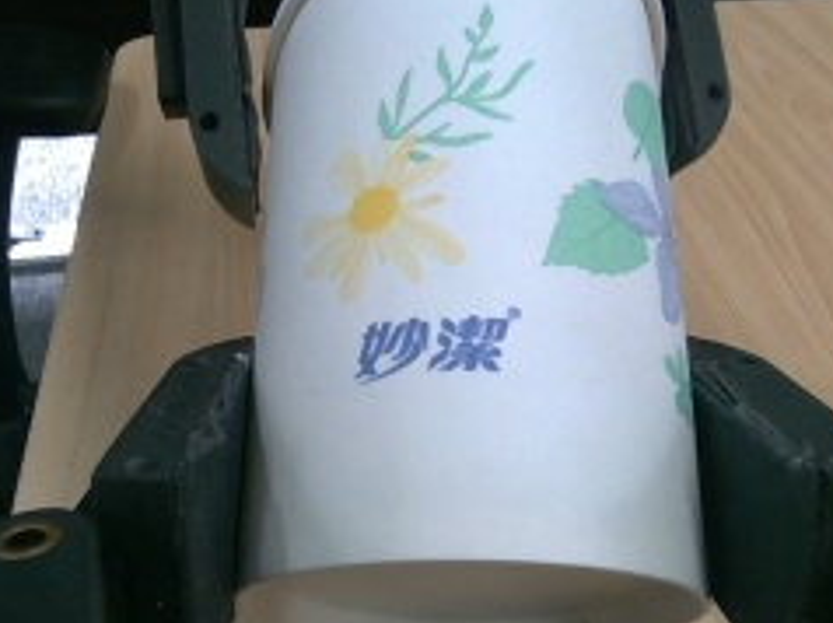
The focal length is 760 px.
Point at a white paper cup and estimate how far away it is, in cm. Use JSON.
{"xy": [474, 495], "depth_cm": 6.4}
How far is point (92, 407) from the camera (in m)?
0.28
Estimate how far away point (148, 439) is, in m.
0.07
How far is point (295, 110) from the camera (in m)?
0.09
